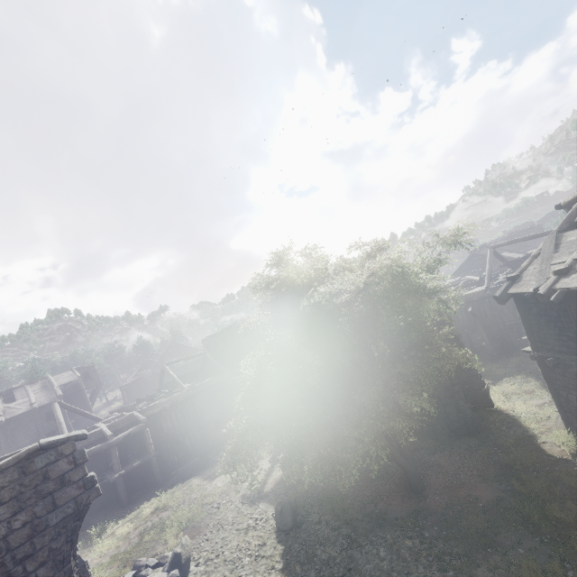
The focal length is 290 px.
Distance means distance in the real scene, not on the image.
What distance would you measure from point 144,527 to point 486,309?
29.3m

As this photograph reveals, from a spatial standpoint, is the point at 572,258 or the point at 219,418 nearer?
the point at 572,258

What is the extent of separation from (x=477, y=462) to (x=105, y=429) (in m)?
24.2

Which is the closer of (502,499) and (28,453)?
(28,453)

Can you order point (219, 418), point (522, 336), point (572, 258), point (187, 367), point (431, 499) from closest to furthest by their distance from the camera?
1. point (572, 258)
2. point (431, 499)
3. point (522, 336)
4. point (219, 418)
5. point (187, 367)

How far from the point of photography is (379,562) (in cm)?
941

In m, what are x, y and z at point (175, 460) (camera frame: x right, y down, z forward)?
(-9.55, 14.49, 24.34)

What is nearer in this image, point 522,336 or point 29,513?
point 29,513

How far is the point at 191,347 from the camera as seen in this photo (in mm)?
47656

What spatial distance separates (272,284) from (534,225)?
194 ft

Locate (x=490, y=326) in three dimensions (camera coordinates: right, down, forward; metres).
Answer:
(17.76, 3.36, 25.31)

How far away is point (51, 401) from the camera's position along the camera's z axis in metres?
31.1

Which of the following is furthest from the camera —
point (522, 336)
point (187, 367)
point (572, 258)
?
point (187, 367)

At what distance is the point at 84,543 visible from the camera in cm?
1600

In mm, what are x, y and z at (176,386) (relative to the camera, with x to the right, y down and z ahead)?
(-13410, 11687, 34469)

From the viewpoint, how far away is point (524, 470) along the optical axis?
11.1 meters

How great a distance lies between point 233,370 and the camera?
30297 millimetres

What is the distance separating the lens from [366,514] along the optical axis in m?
11.6

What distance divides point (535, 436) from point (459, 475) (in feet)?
13.9

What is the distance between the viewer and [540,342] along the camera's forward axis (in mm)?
11945

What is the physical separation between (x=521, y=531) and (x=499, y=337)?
65.5ft

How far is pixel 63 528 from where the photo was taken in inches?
348

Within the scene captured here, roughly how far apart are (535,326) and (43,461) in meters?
18.5
